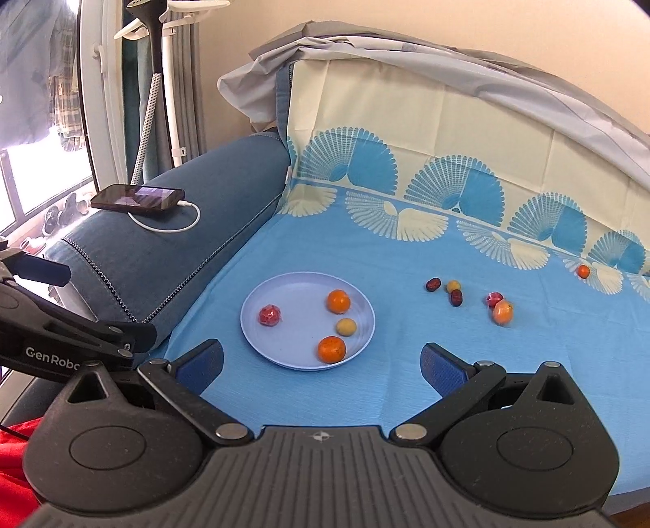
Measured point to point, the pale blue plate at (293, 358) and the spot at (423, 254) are 15.1 inches apart.
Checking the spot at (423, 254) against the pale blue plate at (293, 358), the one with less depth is the pale blue plate at (293, 358).
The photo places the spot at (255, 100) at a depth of 30.2 inches.
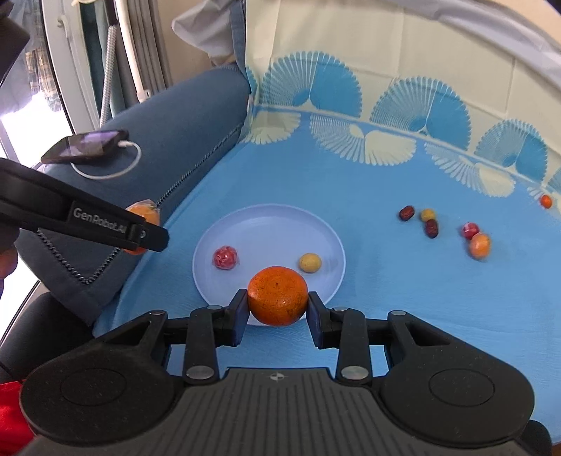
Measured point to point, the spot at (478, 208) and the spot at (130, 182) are 24.7 inches apart.
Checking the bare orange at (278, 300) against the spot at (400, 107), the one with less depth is the bare orange at (278, 300).
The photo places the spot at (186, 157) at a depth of 17.5 inches.
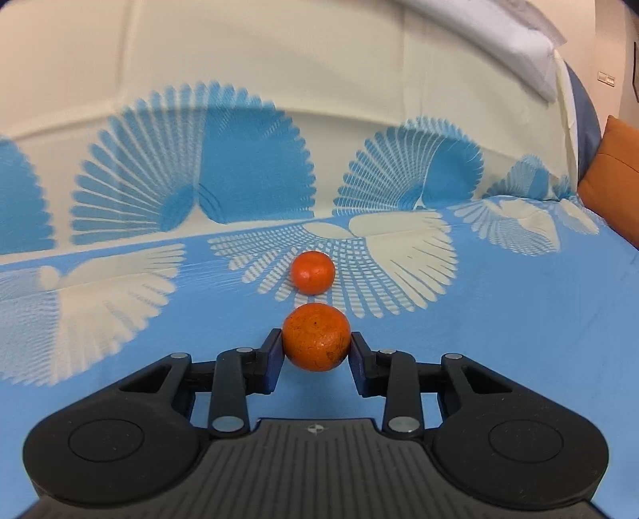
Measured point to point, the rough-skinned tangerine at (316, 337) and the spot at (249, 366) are 1.5 inches apart.
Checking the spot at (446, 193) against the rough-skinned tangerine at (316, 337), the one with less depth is the rough-skinned tangerine at (316, 337).
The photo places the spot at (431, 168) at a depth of 14.9 inches.
